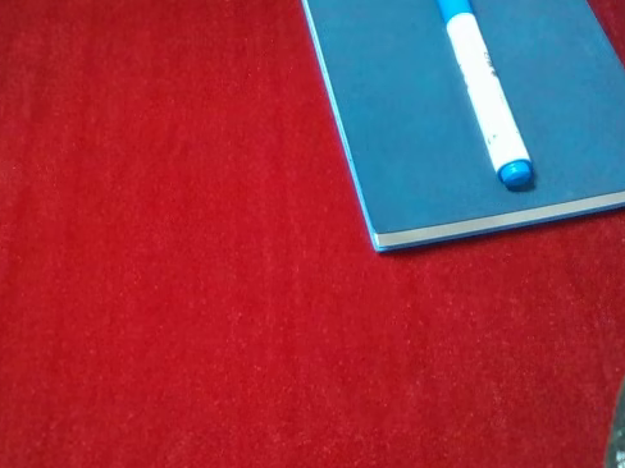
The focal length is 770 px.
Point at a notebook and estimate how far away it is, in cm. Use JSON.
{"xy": [402, 101], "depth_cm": 41.3}
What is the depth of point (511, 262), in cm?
37.9
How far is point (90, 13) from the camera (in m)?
0.48
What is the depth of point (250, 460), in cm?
34.1
